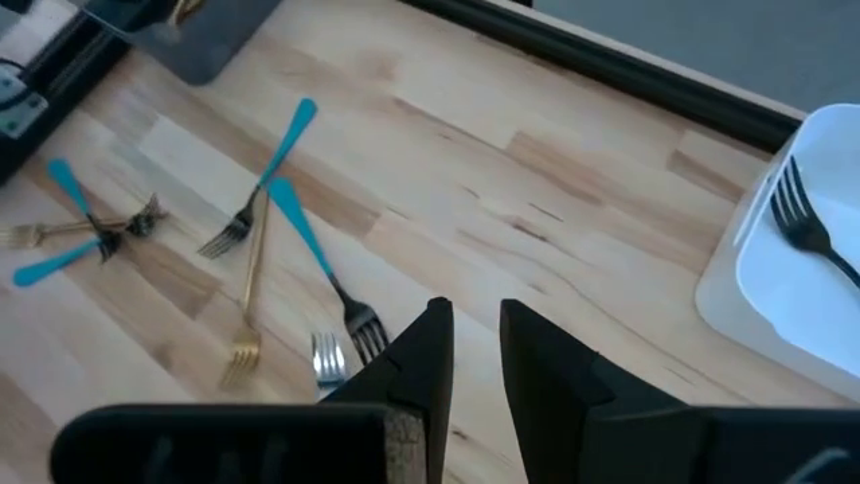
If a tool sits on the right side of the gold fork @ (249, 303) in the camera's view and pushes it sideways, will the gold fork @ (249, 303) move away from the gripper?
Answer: Yes.
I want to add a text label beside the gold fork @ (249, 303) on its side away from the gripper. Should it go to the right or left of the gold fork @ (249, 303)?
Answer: Left.
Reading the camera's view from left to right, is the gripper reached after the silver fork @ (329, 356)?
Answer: Yes.
